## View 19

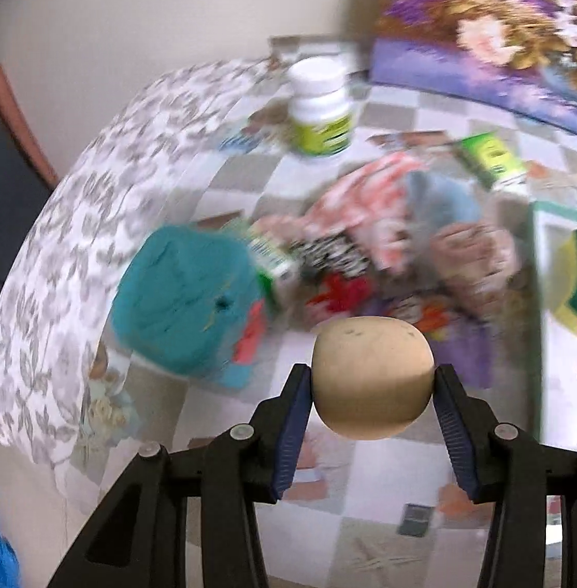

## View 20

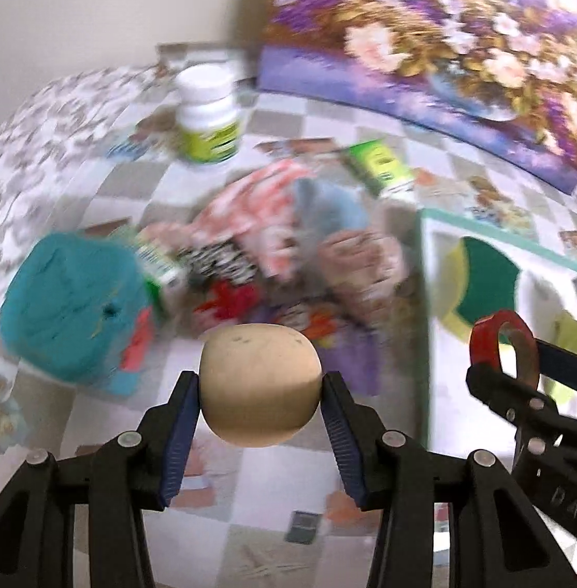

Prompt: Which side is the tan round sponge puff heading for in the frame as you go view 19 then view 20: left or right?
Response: left

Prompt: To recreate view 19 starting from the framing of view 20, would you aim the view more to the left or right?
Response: left

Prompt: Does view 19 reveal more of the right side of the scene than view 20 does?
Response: no

